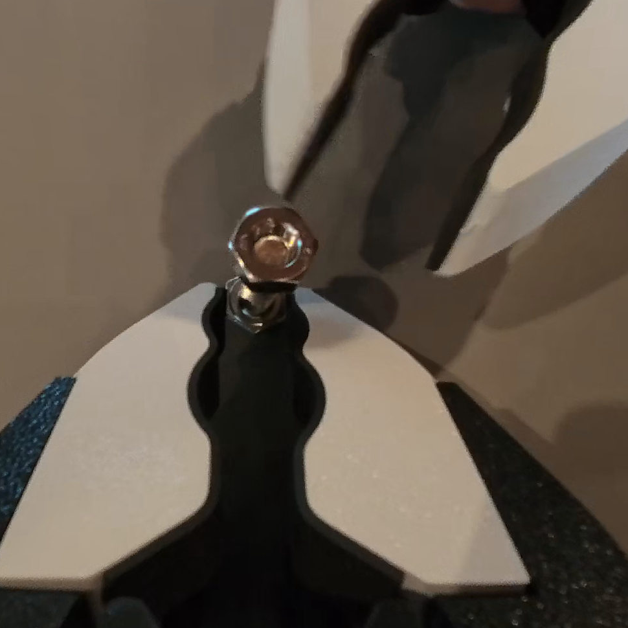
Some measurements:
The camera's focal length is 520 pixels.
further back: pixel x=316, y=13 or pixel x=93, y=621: pixel x=316, y=13
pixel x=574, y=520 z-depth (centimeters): 7.5
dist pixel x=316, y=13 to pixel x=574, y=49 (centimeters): 4.5
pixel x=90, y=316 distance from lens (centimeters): 13.7
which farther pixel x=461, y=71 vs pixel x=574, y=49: pixel x=461, y=71
